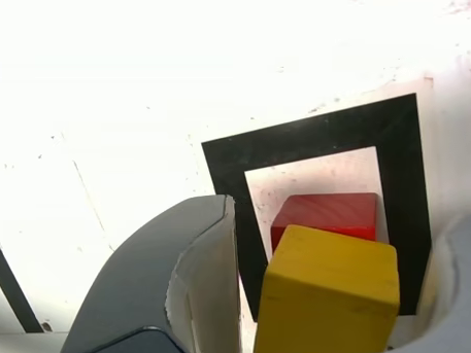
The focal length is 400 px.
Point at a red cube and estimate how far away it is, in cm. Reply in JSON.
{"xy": [339, 213], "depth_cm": 16.5}
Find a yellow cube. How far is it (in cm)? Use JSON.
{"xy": [330, 297], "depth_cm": 12.1}
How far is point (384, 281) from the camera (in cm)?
12.5
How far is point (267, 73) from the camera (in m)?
0.176
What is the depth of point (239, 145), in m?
0.193
